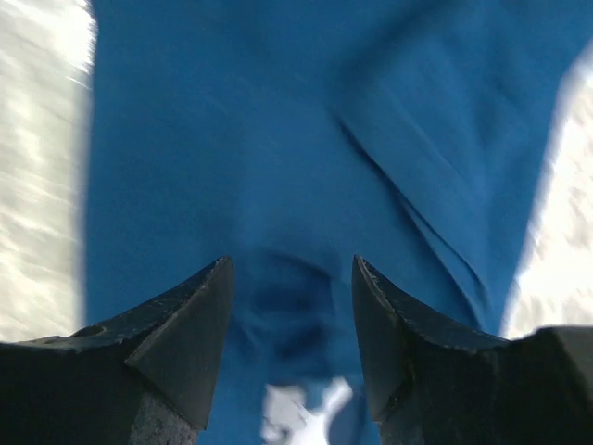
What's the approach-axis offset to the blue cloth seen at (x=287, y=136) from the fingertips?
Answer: Approx. 5.2 cm
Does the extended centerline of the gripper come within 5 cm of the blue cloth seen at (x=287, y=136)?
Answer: Yes
